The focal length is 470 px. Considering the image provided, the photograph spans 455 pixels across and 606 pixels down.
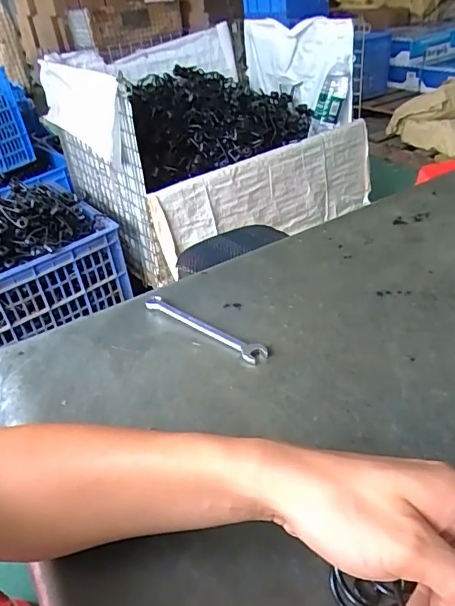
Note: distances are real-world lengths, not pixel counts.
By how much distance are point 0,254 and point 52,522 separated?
120.0 cm

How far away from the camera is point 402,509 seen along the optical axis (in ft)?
0.747

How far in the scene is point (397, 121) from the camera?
243.7cm

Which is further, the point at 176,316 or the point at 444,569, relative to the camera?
the point at 176,316

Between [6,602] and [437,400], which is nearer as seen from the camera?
[437,400]

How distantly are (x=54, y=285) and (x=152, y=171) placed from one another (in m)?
0.479

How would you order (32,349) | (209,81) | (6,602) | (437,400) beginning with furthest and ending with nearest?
(209,81) > (6,602) > (32,349) > (437,400)

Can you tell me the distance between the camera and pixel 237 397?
437mm

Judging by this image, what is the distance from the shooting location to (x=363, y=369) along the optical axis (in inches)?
17.53

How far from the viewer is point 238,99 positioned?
69.74 inches

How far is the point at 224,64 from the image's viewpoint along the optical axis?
2197 millimetres

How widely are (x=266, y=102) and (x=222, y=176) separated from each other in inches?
26.49

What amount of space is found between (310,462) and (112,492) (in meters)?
0.122

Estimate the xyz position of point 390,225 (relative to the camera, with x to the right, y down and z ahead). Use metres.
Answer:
(0.232, -0.110, 0.665)

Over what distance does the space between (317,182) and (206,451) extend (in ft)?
5.330

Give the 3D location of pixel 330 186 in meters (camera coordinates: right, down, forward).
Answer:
(0.400, -0.452, 1.816)

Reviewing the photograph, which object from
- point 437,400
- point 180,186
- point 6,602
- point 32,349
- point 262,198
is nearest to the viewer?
point 437,400

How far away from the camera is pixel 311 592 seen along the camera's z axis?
0.295 m

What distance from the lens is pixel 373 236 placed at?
2.113ft

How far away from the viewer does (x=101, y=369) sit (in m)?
0.480

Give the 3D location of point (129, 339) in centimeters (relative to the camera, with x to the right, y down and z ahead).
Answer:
(-10.8, 4.1, 52.0)

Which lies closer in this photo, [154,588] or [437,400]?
[154,588]

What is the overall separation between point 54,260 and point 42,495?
1148 millimetres
